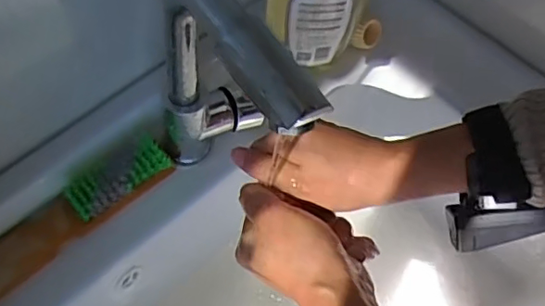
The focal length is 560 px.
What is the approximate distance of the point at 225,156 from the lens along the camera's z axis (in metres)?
0.52

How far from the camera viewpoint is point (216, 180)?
52.3cm

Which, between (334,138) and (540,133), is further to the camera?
(334,138)

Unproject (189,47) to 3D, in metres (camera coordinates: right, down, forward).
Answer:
(-0.056, -0.071, 0.374)

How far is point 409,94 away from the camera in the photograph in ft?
1.90

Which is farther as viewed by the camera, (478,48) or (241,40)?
(478,48)

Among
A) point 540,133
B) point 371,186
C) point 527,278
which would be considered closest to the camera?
point 540,133

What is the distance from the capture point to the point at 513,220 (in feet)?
1.26

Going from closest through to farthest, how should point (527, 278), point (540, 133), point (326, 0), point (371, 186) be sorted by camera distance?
point (540, 133), point (371, 186), point (326, 0), point (527, 278)

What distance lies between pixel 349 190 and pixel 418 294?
0.873 feet

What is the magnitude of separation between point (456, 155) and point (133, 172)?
259 millimetres

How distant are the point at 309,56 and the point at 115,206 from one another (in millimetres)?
222

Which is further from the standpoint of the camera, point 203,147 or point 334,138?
point 203,147

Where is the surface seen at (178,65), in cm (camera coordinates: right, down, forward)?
(-6.5, -6.1, 38.5)

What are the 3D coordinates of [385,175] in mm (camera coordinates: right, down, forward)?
(74, 15, 372)

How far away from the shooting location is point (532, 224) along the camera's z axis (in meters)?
0.39

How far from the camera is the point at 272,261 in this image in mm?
361

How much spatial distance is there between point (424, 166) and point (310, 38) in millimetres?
184

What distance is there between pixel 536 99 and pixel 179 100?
24.7cm

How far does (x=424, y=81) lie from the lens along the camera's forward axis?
566mm

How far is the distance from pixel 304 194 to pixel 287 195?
12mm

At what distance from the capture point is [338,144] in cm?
38.0

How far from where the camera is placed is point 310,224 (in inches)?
14.27
